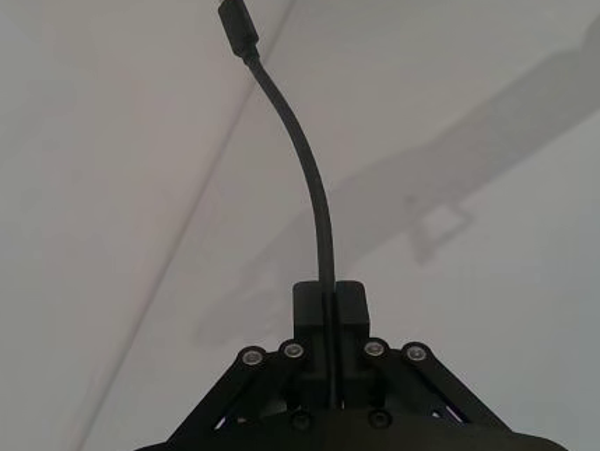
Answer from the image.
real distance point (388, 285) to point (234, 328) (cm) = 14
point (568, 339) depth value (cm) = 26
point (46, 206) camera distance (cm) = 52
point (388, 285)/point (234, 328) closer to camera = point (388, 285)
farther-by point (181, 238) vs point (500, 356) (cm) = 35
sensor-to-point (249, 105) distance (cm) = 71
